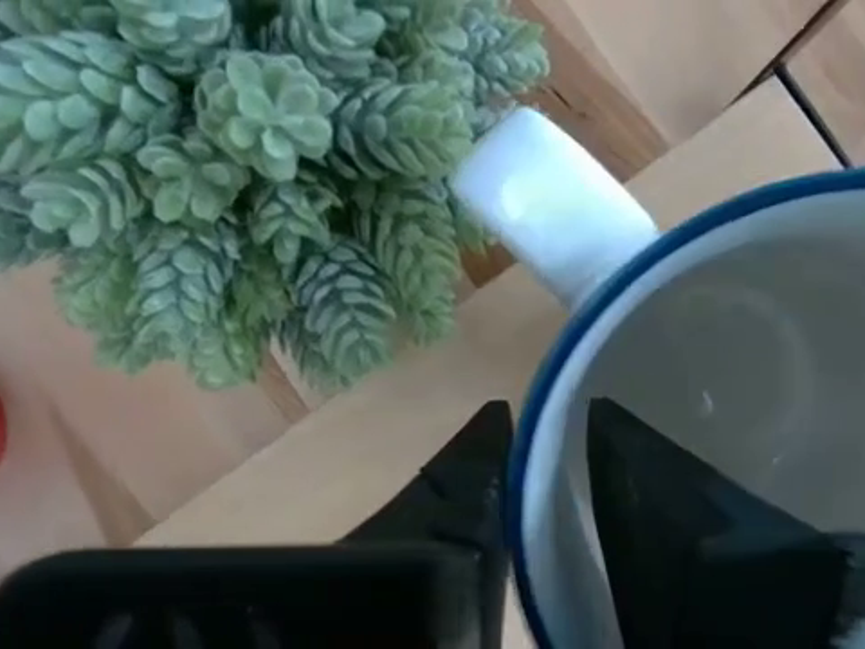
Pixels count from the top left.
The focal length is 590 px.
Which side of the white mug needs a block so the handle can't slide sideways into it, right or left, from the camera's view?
Left
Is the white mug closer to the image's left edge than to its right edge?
No
